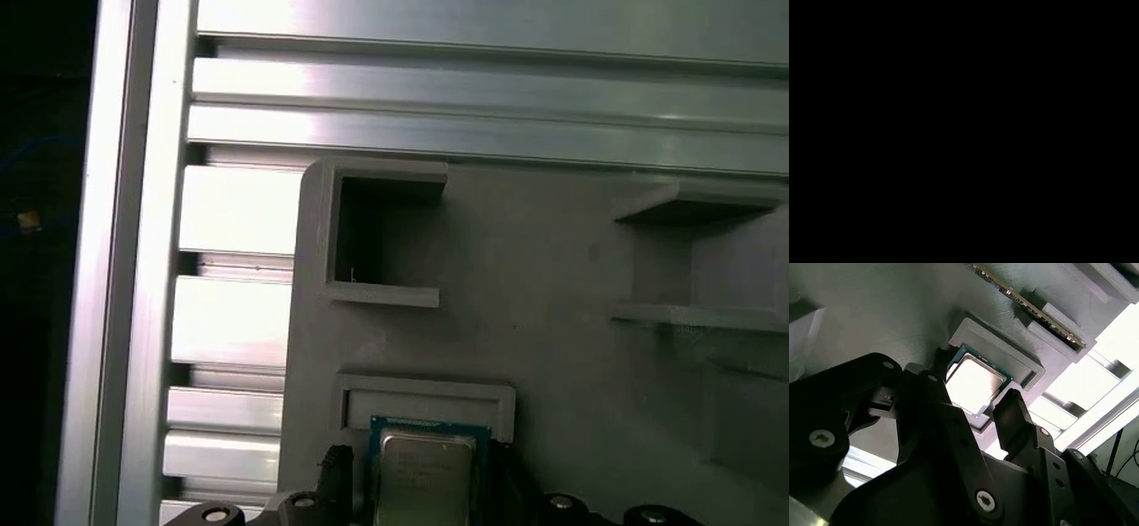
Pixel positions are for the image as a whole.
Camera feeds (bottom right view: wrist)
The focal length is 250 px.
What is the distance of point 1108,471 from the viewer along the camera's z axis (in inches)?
39.12

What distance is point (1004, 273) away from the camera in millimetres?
128

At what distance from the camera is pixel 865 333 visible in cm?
14.3

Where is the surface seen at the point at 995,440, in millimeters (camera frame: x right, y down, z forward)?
(25, 37, 197)

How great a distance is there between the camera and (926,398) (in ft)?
0.322

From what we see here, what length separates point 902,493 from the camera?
62 millimetres

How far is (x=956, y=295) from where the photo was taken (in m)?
0.132

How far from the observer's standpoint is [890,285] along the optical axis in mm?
129

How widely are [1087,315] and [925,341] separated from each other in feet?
0.310

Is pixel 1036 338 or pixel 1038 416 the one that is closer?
pixel 1036 338

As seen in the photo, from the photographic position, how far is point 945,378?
141 mm

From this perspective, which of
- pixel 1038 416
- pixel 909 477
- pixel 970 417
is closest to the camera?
pixel 909 477

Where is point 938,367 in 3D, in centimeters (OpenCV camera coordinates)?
(-1.5, -1.6, 14.1)

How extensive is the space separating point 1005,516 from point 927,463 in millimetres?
27

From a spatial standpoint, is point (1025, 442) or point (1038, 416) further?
point (1038, 416)

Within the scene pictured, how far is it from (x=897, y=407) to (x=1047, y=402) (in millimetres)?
116

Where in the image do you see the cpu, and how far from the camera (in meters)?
(974, 382), 0.147 meters

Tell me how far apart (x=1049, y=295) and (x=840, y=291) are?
0.373 ft
